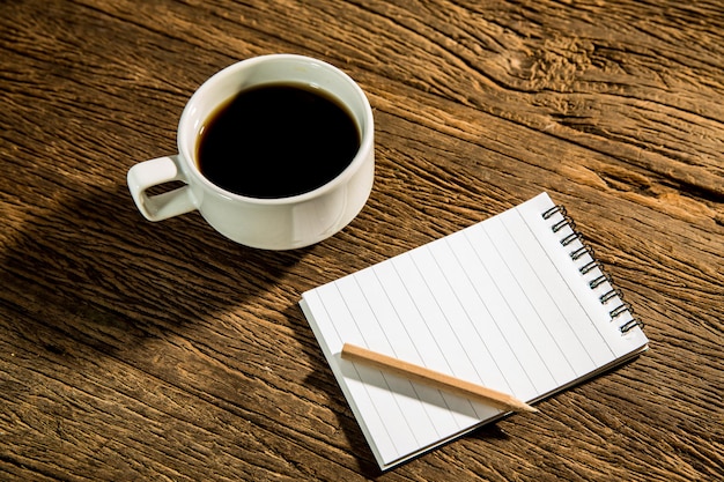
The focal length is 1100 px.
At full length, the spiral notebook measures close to 5.2 inches.
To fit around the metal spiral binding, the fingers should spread 0.4 inches.
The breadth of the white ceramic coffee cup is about 3.3 inches.
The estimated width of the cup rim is 3.3 inches.
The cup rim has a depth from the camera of 18.3 inches.
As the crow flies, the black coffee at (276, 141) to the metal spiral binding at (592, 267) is 6.2 inches.
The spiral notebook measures 3.3 inches across.
